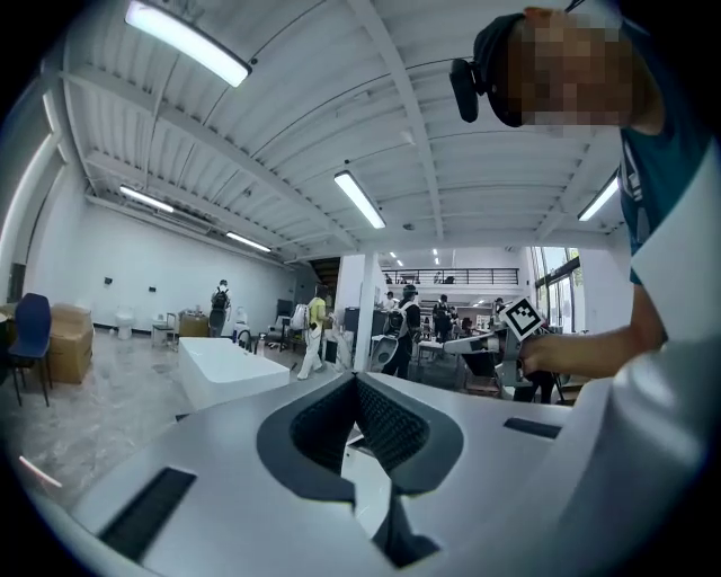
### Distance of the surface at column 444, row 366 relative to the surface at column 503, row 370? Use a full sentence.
Between the surface at column 503, row 370 and the surface at column 444, row 366, the distance is 318 centimetres.

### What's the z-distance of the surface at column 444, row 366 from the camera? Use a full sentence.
Looking through the camera, the surface at column 444, row 366 is about 281 centimetres away.

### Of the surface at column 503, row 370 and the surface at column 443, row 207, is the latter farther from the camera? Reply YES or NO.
YES

